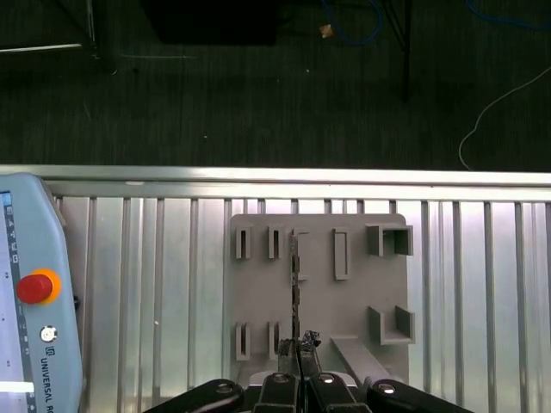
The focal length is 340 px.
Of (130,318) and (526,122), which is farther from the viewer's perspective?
(526,122)

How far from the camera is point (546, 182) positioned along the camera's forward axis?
42.2cm

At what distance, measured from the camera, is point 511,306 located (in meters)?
0.411

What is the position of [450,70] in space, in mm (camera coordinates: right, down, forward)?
(672, -538, 1287)

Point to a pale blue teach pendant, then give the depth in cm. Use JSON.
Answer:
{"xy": [25, 292], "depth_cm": 33.2}

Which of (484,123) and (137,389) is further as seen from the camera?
(484,123)

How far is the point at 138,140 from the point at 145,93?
176mm

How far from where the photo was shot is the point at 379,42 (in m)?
1.276

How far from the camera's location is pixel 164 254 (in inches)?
15.67

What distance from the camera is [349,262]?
1.269ft

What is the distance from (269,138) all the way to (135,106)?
49.9 cm

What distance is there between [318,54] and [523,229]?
3.437ft

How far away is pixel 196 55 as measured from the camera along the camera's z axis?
1242 mm

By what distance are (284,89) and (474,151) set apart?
74.8cm

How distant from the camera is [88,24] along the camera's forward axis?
1.189m

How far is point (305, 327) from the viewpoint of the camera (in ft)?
1.294

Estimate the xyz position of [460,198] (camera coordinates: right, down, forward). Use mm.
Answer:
(228, -16, 416)

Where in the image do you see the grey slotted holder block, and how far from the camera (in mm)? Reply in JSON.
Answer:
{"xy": [352, 301], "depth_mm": 397}
